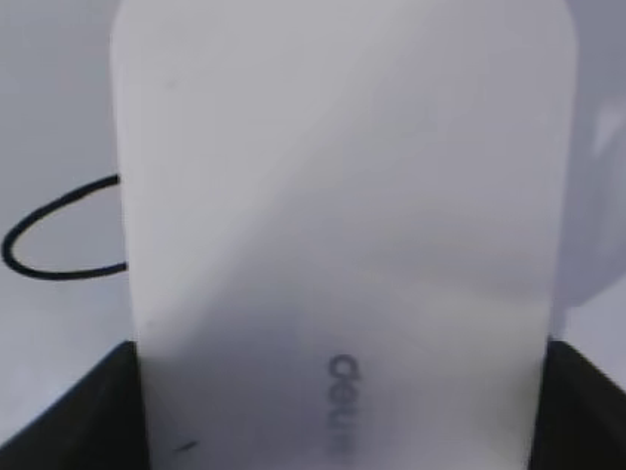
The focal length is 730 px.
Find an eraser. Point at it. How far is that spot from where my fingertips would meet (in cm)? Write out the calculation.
Where the fingertips would meet: pixel (339, 385), depth ≈ 12.1 cm
Eraser: pixel (344, 202), depth ≈ 10.0 cm
Ahead = object depth - fingertip depth = 10.0 - 12.1 = -2.1 cm
Right of the fingertips ≈ 0.1 cm
Down from the fingertips ≈ -3.0 cm
Total distance = √(ahead² + right² + down²) = √((-2.1)² + 0.1² + (-3.0)²) = 3.7 cm
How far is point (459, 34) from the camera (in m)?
0.09
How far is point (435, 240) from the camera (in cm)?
10.2
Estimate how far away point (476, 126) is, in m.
0.10
